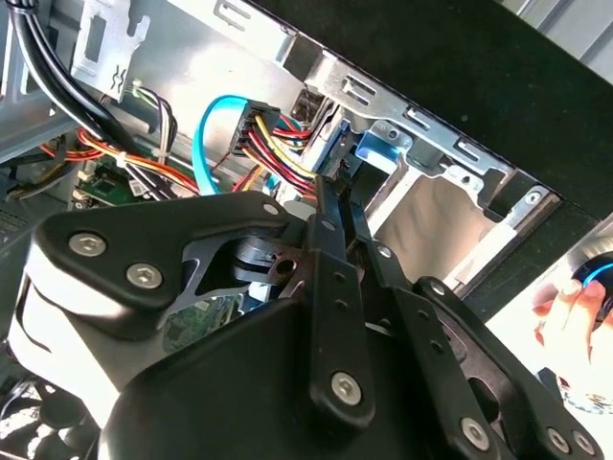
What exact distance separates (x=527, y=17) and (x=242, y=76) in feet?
0.668

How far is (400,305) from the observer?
96 millimetres

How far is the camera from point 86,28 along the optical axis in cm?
22.1

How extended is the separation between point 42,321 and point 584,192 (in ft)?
0.543

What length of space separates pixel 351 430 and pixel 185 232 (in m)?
0.054

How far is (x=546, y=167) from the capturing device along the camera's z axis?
0.130 meters

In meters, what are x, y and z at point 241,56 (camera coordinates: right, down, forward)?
(-0.048, -0.128, 0.281)

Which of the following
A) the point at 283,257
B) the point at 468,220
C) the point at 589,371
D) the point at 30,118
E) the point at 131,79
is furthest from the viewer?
the point at 589,371

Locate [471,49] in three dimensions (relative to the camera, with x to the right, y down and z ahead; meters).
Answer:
(0.050, -0.054, 0.114)

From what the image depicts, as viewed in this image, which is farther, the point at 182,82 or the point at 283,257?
the point at 182,82

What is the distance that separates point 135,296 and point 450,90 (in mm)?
109

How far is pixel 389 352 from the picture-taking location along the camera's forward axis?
87mm

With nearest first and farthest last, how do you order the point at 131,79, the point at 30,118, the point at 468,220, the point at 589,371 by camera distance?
1. the point at 468,220
2. the point at 30,118
3. the point at 131,79
4. the point at 589,371

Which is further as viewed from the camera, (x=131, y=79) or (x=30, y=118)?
(x=131, y=79)

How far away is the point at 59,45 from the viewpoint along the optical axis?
274mm

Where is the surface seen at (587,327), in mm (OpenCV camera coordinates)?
(238, 84, 316)

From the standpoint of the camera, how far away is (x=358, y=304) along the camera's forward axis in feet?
0.289

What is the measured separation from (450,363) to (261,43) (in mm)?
108

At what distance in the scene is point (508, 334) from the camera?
0.403 metres

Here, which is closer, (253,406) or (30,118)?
(253,406)

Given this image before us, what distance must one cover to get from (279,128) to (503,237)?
0.372 feet

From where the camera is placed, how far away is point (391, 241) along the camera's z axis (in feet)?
0.990

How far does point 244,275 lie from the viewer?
0.358 ft
